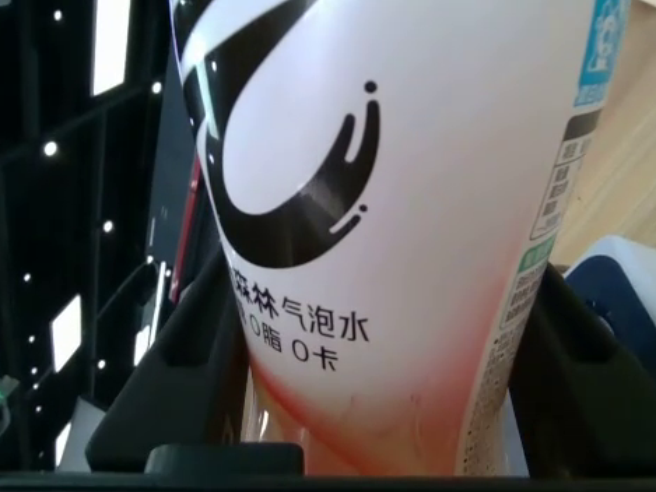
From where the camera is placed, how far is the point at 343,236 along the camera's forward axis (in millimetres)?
62

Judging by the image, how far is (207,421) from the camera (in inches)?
2.77

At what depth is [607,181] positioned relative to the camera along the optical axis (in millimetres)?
268

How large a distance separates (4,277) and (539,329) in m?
3.965

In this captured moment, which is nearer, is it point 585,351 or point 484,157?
point 484,157

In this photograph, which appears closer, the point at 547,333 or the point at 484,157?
the point at 484,157

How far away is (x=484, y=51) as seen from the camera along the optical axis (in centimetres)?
4.9

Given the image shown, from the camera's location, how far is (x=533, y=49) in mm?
50

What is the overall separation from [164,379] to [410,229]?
0.048m

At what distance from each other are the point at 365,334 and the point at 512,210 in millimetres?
28

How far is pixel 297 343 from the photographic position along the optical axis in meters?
0.074

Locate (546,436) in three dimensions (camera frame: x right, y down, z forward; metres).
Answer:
(0.039, 0.034, 0.081)

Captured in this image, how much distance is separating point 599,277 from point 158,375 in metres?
0.120

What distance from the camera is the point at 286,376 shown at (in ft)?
0.260

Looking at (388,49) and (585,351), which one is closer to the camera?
(388,49)

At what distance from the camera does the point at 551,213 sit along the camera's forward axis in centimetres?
6.4

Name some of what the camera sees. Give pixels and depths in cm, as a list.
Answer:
- bottle (381, 204): 5.8 cm

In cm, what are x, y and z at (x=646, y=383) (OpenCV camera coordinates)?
(5.2, 2.3, 7.3)
